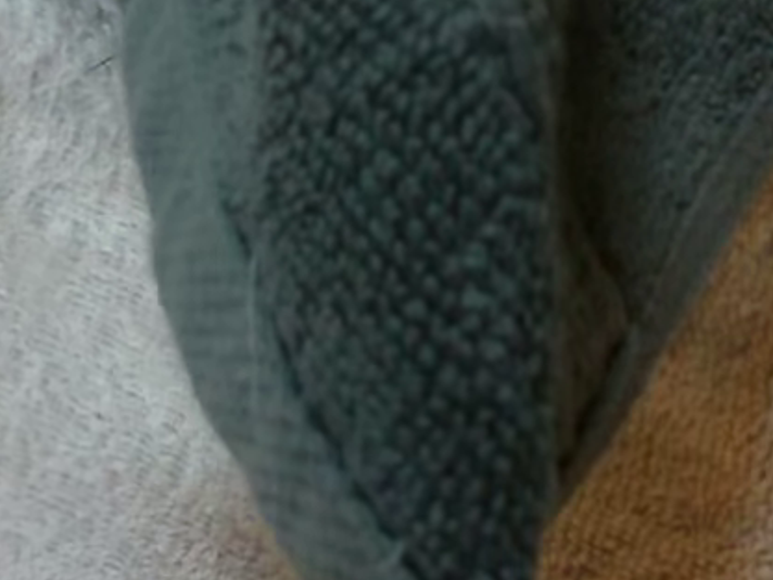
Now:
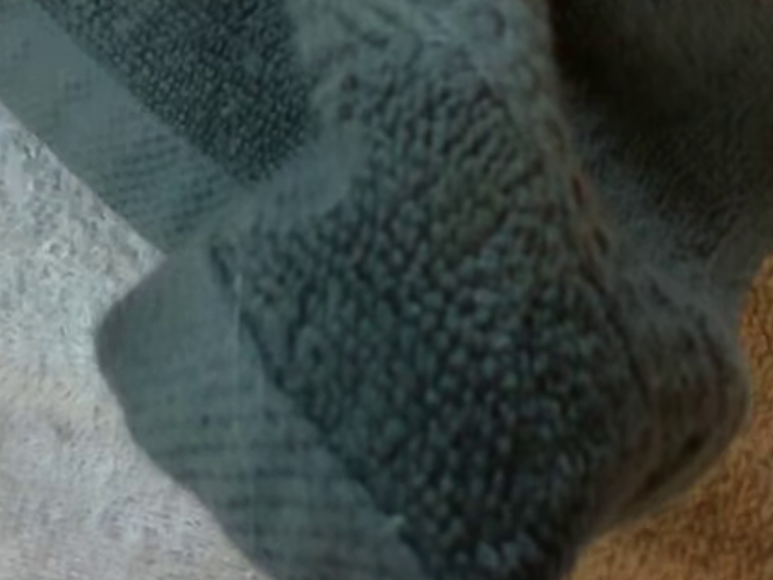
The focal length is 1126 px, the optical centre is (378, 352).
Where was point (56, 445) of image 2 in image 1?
out of view
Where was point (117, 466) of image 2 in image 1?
[51, 147]
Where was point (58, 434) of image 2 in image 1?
out of view
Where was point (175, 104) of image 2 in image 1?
out of view
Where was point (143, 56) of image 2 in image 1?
out of view
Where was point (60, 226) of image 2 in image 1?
out of view
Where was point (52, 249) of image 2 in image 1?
out of view
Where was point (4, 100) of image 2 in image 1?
out of view
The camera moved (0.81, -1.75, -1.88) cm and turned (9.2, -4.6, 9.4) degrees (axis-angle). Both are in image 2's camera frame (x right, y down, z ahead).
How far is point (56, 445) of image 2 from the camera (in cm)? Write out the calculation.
Match in image 1: out of view, so can't triangulate
Depth: about 22.4 cm
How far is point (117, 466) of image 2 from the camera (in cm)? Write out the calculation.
Match in image 1: (51, 147)
Lens distortion: small
Corrected for the turn = (51, 147) rotated by (-9.2, 4.6, -9.4) degrees = (137, 378)
Disparity in y = 378 - 466 = -88 px
Pixels from centre = 378 - 352 = 26 px
Depth = (focal length * move down - pixels from centre * move ahead) / disparity = (1126 * (-1.75) - 26 * (-1.88)) / (-88) = (-1970.5 - (-48.88)) / (-88) = -1921.62 / (-88) = 21.8 cm
